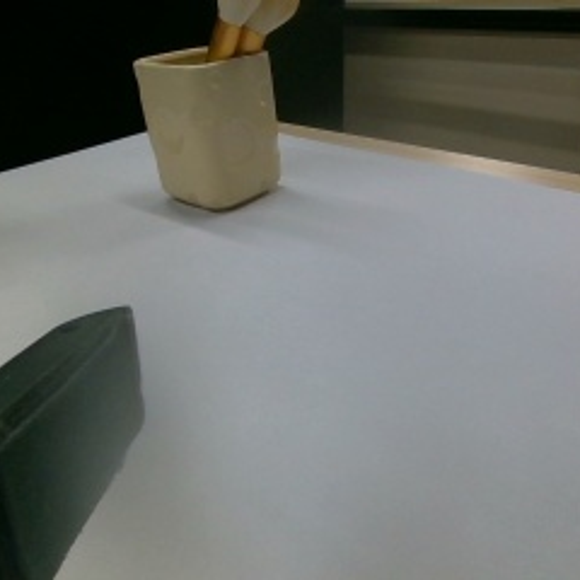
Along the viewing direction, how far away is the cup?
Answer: 36.4 cm
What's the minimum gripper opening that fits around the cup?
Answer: 9.6 cm
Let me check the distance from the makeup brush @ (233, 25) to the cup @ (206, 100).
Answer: 5.6 cm
